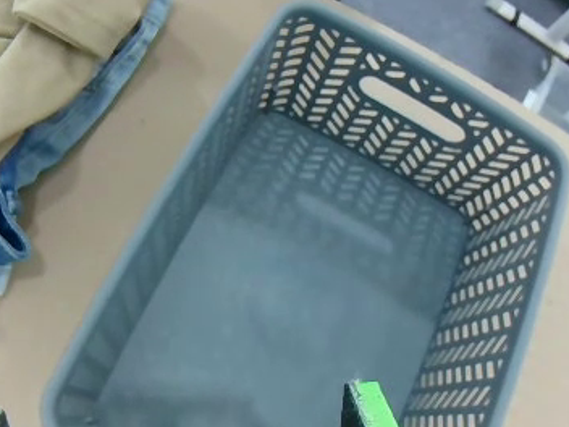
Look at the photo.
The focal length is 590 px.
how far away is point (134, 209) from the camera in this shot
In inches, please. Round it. 17 inches
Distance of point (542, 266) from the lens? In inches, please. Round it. 13 inches
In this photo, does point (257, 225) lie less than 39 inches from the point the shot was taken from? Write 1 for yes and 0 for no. 1
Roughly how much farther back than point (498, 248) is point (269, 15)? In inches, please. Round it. 4 inches
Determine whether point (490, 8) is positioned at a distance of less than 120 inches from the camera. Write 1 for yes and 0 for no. 1
